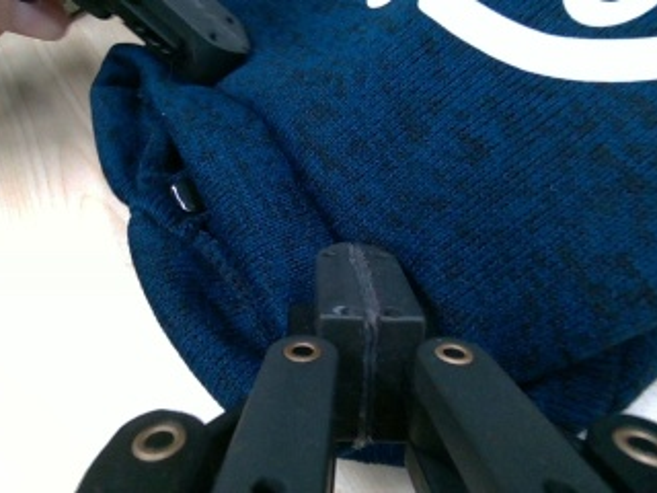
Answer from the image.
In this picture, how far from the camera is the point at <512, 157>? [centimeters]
11.0
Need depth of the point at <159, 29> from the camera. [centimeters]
14.8
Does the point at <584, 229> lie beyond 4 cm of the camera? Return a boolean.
true
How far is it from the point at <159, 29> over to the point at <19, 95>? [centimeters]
14.1
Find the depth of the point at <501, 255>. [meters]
0.107
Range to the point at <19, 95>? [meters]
0.234
